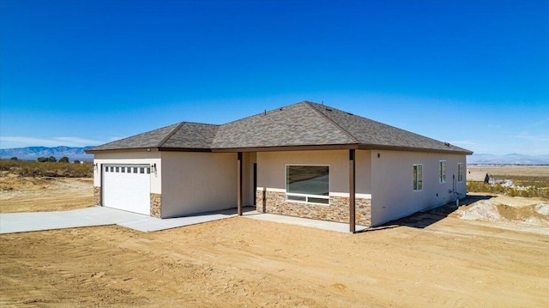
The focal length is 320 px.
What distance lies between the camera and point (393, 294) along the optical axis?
5762 mm

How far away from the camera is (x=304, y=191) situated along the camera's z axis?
1325 centimetres

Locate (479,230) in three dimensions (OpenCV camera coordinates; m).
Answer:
(7.17, 2.67, 11.37)

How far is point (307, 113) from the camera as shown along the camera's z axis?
14.9m

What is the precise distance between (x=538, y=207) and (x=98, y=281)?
16.3 meters

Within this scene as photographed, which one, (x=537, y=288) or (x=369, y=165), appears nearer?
(x=537, y=288)

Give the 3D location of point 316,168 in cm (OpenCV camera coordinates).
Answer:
(169, 58, 1291)

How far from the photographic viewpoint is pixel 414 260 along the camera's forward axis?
305 inches

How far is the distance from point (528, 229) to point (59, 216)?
60.1 feet

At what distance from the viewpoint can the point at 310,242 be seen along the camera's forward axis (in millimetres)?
9500

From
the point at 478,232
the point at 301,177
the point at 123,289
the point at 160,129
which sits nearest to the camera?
the point at 123,289

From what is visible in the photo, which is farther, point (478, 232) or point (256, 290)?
point (478, 232)

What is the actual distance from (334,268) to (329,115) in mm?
8694

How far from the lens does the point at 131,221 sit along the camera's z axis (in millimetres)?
12633

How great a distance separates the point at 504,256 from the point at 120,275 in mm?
9078

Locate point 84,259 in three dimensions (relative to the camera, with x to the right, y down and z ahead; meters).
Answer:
(-4.58, 2.54, 7.82)

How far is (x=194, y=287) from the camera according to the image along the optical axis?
6078 mm

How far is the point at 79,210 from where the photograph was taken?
50.6 ft

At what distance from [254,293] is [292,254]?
8.90 ft

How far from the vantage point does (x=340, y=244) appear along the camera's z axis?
9.20 metres

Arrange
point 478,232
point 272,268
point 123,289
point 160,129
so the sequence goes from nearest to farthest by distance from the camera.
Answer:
point 123,289 → point 272,268 → point 478,232 → point 160,129

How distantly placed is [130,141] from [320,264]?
484 inches
